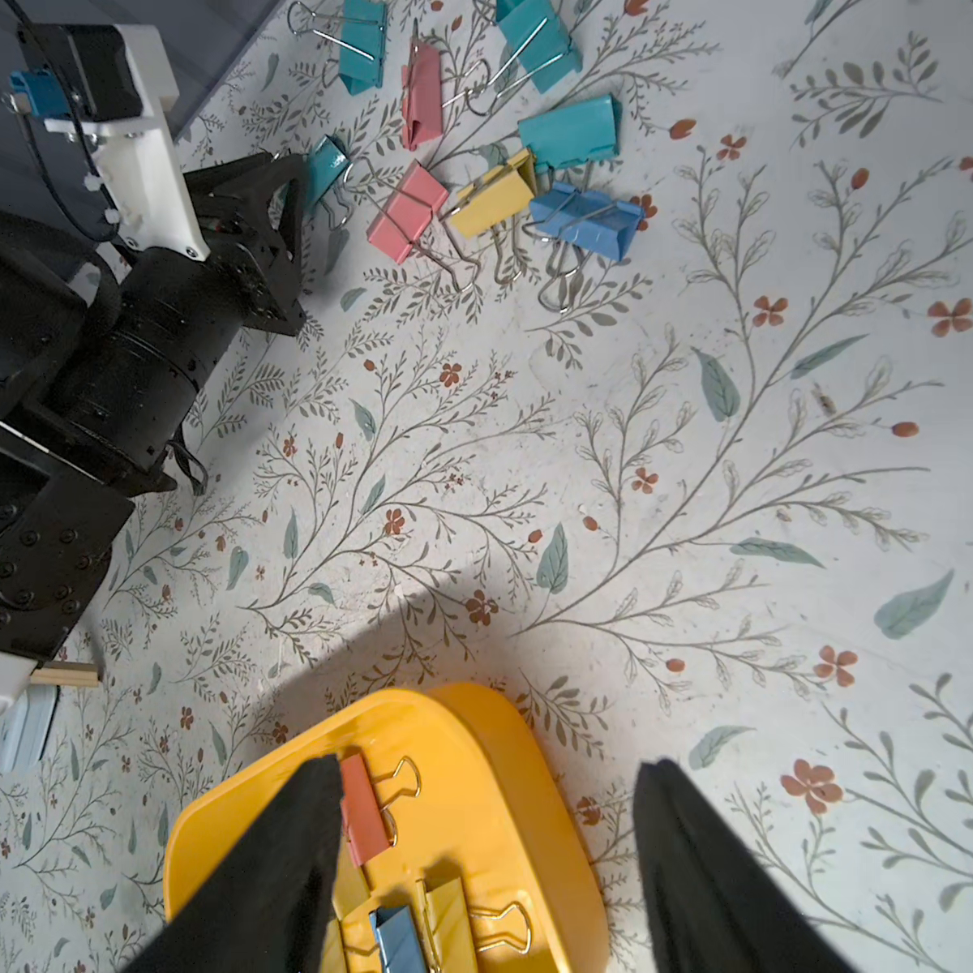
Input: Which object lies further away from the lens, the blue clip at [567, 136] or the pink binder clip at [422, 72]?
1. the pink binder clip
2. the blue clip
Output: 1. the pink binder clip
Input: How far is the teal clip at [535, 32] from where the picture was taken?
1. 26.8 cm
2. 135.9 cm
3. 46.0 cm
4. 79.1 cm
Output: 1. 26.8 cm
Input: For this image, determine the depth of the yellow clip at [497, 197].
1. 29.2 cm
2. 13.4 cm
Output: 1. 29.2 cm
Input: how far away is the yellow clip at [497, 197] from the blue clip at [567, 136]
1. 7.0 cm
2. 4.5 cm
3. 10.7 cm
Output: 2. 4.5 cm
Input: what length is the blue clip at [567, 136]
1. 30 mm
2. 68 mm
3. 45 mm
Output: 3. 45 mm
